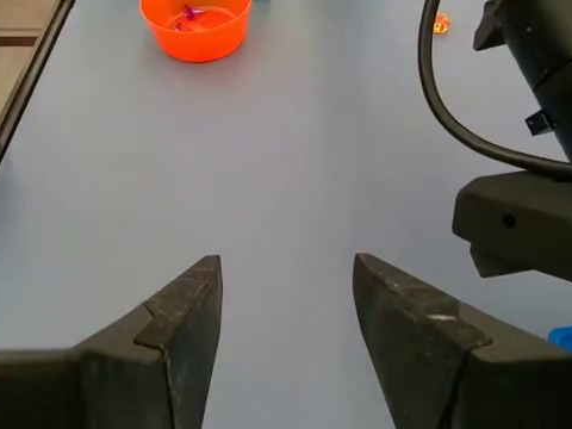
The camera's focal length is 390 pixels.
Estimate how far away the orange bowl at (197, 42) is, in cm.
40.3
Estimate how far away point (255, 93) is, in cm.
39.2
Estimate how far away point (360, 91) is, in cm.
38.6
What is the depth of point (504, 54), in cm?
40.3
